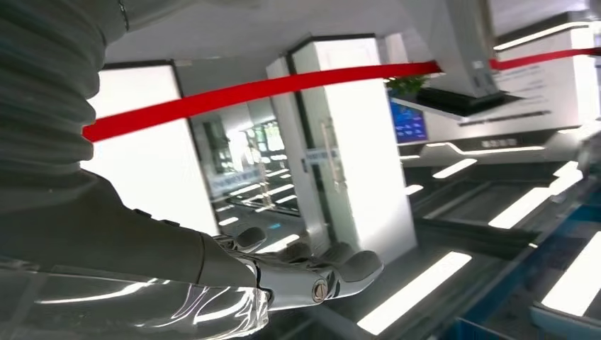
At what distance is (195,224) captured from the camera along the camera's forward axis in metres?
2.758

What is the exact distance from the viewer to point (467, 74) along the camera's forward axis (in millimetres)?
1130
